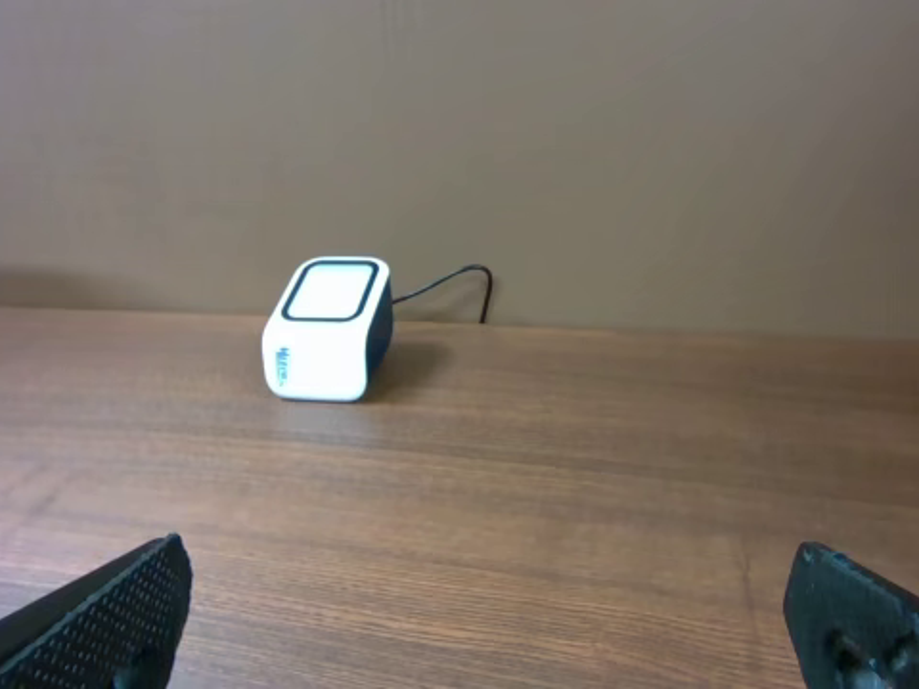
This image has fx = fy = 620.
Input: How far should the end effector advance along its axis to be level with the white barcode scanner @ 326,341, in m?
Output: 0.375
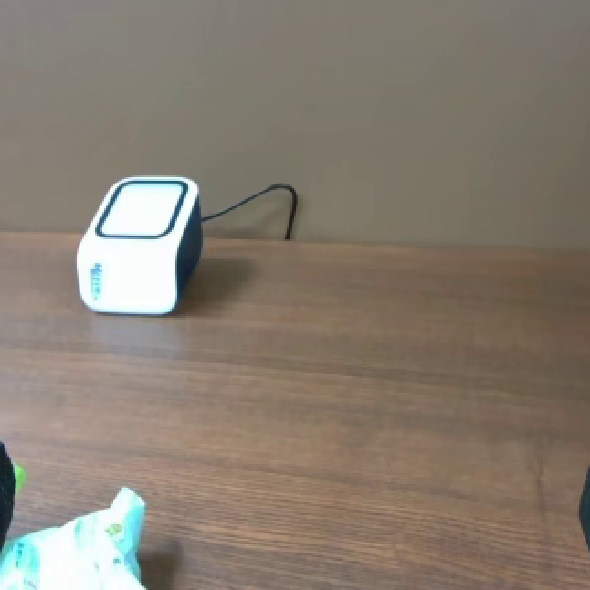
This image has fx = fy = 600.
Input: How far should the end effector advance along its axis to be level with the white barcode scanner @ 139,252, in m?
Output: 0.377
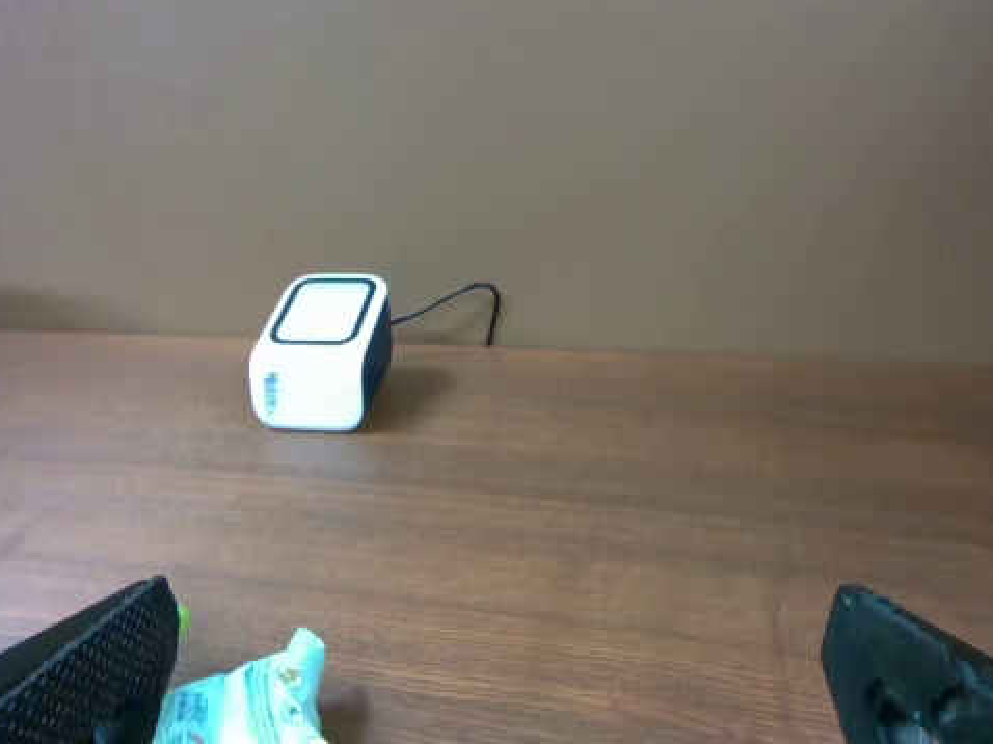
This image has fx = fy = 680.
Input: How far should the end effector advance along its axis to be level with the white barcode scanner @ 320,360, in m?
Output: 0.377
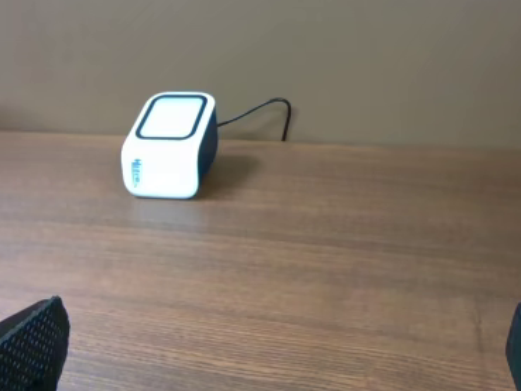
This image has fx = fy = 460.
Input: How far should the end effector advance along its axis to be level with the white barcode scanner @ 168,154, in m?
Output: 0.375
